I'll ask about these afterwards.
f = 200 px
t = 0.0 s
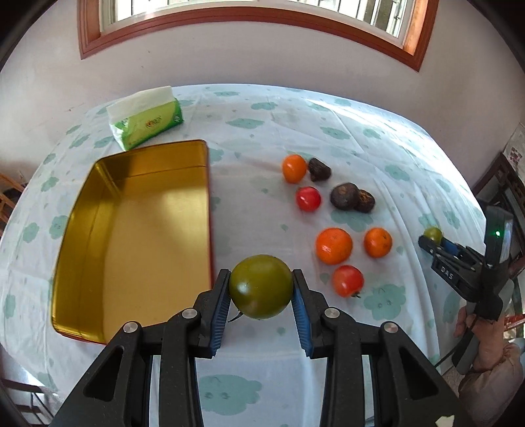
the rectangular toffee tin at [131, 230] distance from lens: 211 mm
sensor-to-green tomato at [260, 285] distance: 97 mm
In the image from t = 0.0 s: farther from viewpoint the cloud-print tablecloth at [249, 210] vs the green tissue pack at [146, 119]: the green tissue pack
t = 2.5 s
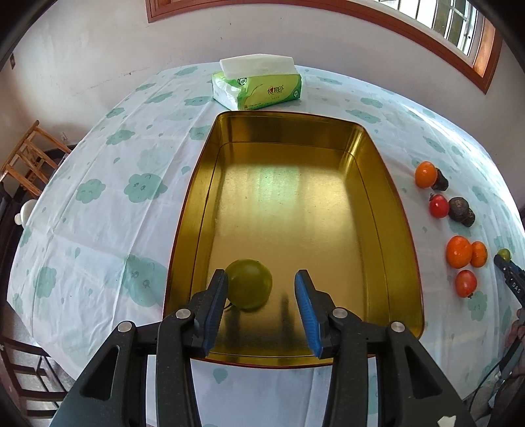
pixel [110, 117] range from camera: 321 mm
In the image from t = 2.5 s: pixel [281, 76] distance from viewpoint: 264 mm
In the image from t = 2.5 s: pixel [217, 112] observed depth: 291 mm
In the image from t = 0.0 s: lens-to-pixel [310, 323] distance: 71 mm
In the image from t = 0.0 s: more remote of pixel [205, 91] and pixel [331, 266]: pixel [205, 91]
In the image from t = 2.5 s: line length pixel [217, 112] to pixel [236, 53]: 570 mm
